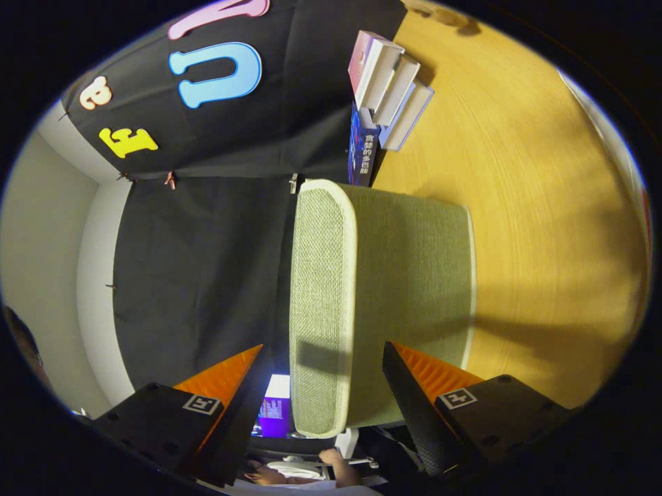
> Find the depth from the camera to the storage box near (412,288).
~176 millimetres
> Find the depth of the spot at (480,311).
~180 millimetres
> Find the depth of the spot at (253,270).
~989 millimetres
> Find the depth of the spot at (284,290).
~972 millimetres
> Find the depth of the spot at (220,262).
~991 millimetres
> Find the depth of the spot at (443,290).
~183 millimetres
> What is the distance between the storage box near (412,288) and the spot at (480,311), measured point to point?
~86 millimetres
